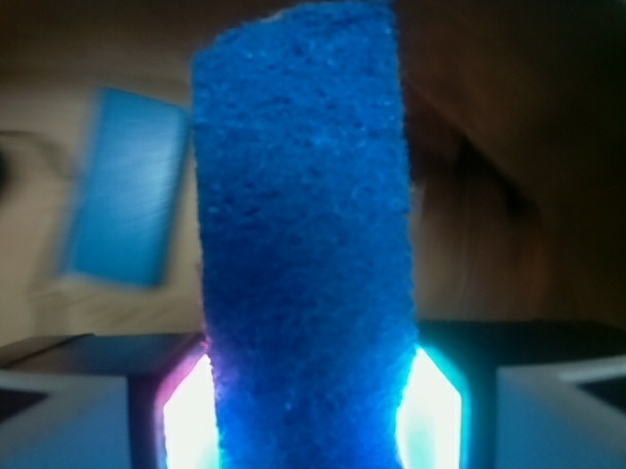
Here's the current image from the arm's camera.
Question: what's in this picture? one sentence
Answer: A rough-textured blue piece, like a sponge or felt, sits upright between two brightly lit gripper jaws, with a blurry blue rectangular object on a light brown surface behind it.

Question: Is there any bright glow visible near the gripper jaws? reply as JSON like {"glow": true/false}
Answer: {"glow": true}

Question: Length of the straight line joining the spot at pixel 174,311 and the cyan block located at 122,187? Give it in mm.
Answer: Estimated: 43 millimeters.

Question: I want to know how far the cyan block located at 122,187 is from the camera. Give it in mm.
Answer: 103 millimeters from the camera.

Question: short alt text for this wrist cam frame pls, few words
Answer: Fuzzy blue strip between gripper jaws

